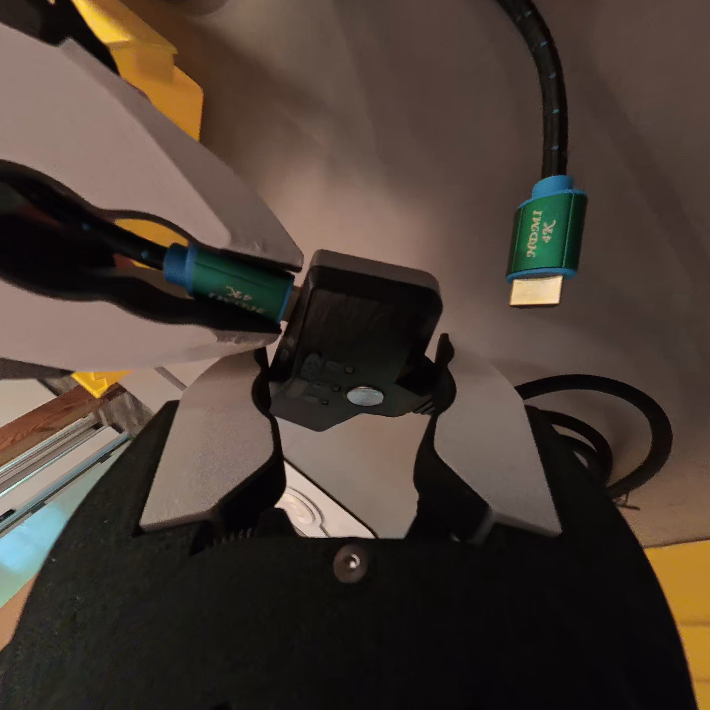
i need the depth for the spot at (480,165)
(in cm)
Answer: 14.7
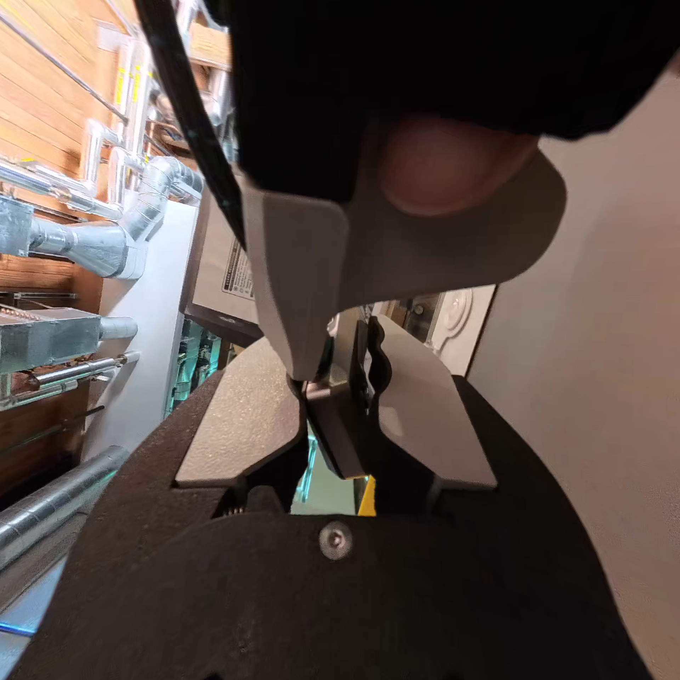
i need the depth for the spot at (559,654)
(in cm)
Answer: 3.8
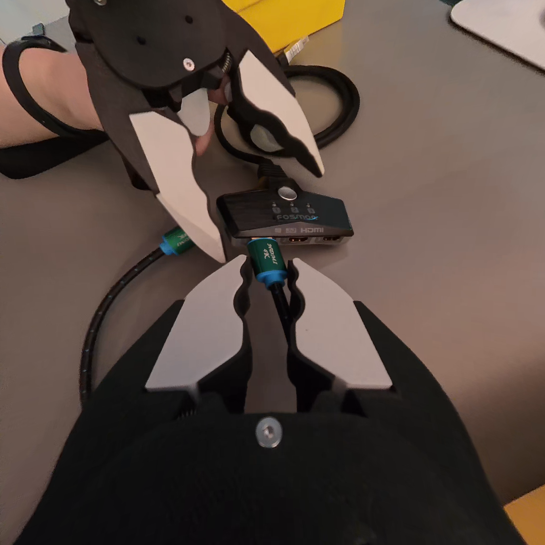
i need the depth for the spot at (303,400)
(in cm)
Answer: 15.0
